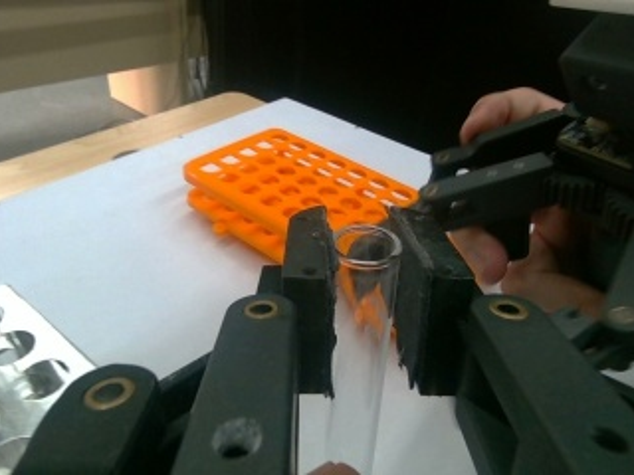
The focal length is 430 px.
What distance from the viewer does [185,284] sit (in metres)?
0.318

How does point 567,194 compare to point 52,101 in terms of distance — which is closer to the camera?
point 567,194

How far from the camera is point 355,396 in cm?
9.5

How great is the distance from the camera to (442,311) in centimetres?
8.1

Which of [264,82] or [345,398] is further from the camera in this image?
[264,82]

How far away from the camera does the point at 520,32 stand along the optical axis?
92.6cm

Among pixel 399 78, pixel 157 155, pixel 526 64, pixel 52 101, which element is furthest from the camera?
pixel 52 101

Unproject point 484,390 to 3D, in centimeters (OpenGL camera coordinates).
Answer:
(2.9, -2.7, -7.5)

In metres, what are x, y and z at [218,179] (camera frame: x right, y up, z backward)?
(-0.079, 0.047, -0.345)

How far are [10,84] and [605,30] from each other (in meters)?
1.682

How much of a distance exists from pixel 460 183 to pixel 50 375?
18.0 cm

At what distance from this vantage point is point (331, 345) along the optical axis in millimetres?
87

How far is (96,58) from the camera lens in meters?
1.520

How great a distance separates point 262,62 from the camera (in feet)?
4.624

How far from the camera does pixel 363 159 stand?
1.644 ft

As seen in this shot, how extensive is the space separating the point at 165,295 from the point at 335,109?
44.78 inches

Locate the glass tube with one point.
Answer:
[361, 347]

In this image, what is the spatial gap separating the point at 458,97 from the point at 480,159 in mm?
982
